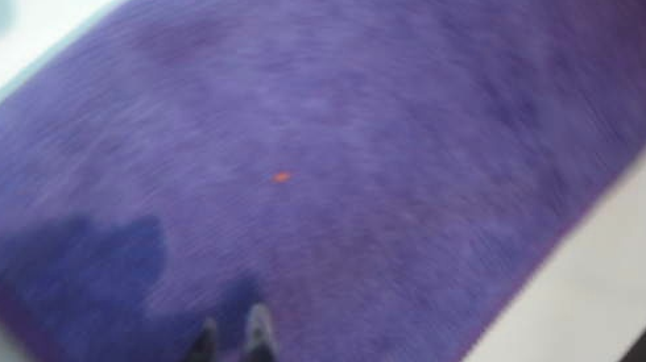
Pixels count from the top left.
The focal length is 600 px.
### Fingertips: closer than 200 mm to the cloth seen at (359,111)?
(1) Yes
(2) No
1

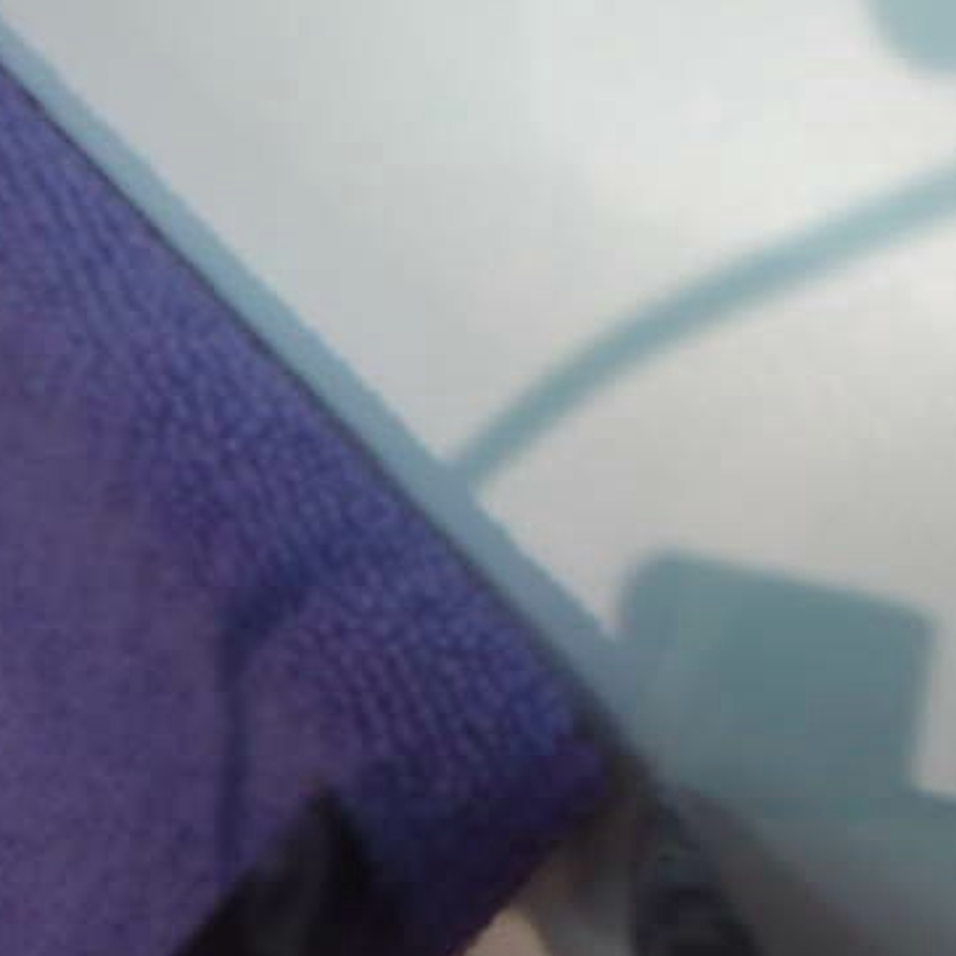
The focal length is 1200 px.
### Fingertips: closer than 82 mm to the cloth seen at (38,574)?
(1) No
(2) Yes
2

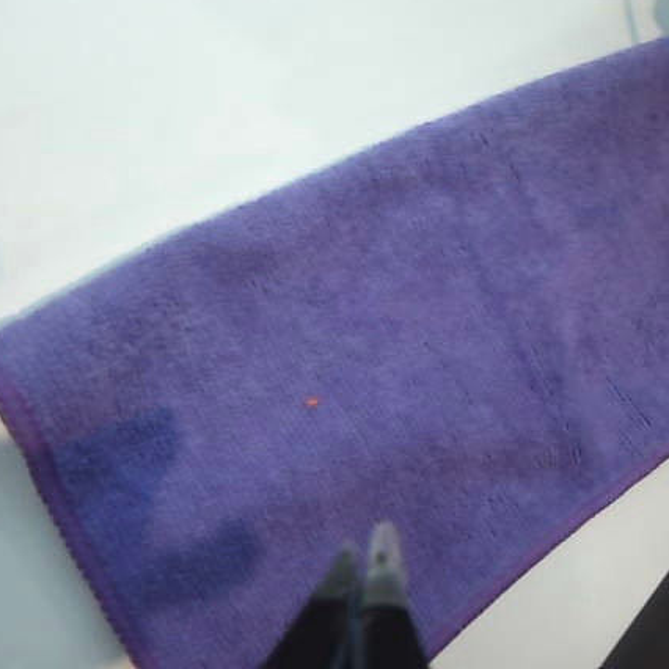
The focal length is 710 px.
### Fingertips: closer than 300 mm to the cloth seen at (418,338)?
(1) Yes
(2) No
1

